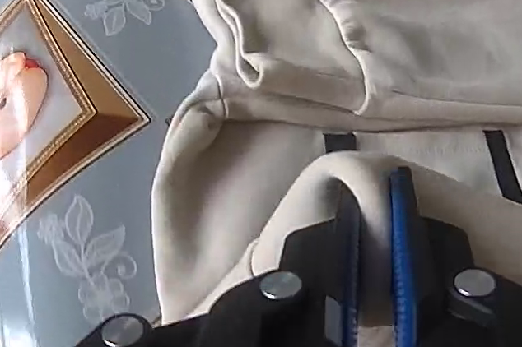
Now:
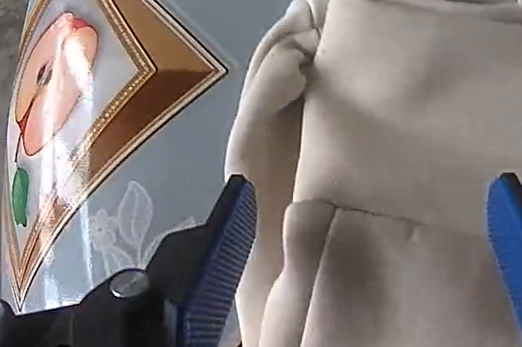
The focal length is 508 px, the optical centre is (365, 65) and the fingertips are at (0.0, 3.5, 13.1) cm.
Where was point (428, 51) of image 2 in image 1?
[298, 124]
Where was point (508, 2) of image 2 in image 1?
[357, 97]
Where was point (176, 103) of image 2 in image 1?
[111, 140]
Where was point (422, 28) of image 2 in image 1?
[297, 114]
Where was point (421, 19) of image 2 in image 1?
[295, 108]
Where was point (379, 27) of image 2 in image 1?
[266, 110]
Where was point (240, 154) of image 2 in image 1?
[163, 186]
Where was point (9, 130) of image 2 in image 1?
out of view
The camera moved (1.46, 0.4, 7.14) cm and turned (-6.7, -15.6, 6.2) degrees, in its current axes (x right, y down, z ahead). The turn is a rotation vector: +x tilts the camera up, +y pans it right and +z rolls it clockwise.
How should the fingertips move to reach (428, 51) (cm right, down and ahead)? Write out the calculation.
Same point in image 1: (298, 124)
Lens distortion: too large to triangulate
Estimated depth ≈ 16.1 cm
Right of the camera = (x - centre x) × depth / focal length = (428 - 365) × 16.1 / 508 = 2.0 cm
Down from the camera = (y - centre y) × depth / focal length = (51 - 65) × 16.1 / 508 = -0.4 cm
Offset = (right, down, depth) - fingertips = (2.0, -0.4, 16.1) - (0.0, 3.5, 13.1) = (2.0, -3.9, 3.0) cm
Between the fingers? no
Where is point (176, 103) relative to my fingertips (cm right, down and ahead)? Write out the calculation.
Same point in image 1: (111, 140)
Lens distortion: too large to triangulate
Estimated depth ≈ 17.8 cm
Right of the camera ≈ -7.0 cm
Down from the camera ≈ 1.4 cm
Offset = (right, down, depth) - fingertips = (-7.0, 1.4, 17.8) - (0.0, 3.5, 13.1) = (-7.0, -2.1, 4.7) cm
Between the fingers? no
